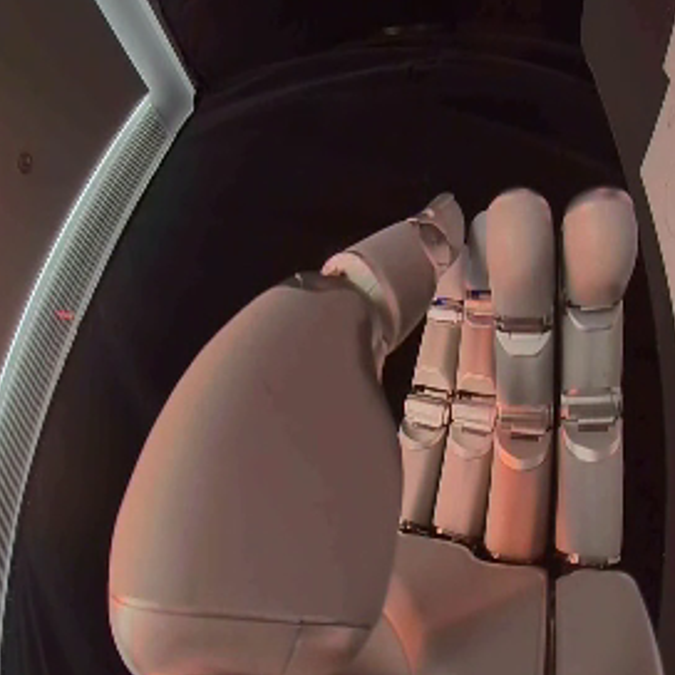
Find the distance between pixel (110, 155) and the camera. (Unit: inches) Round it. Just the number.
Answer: 48
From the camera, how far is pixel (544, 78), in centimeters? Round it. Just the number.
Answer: 61
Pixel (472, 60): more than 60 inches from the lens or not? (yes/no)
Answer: No.
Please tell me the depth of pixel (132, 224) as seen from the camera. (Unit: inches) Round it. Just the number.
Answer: 50
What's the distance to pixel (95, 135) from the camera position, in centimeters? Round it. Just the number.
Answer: 115
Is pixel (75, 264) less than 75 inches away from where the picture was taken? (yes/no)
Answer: Yes.
